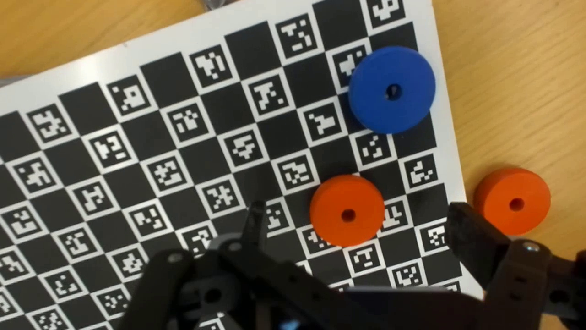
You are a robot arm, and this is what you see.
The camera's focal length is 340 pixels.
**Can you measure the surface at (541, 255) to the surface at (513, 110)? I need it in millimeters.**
94 millimeters

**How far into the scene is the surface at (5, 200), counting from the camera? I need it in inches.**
7 inches

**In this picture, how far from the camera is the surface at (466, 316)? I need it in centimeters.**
9 centimeters

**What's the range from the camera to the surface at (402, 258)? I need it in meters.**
0.19 meters

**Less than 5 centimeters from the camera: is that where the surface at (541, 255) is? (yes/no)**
no

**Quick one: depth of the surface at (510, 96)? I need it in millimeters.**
174 millimeters

